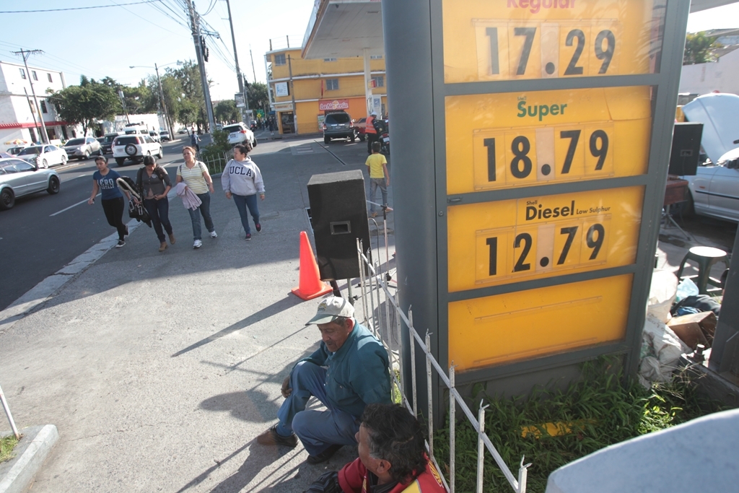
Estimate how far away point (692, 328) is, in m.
3.41
